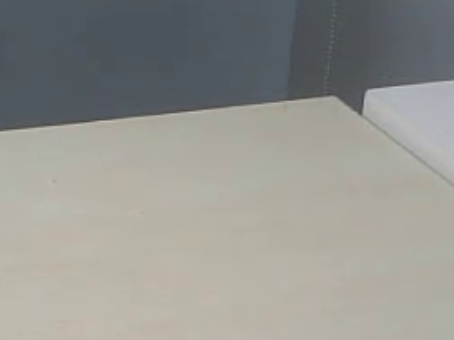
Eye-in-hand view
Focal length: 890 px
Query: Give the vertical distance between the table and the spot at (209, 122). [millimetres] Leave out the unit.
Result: 0
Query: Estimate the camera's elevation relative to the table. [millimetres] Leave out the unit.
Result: 271
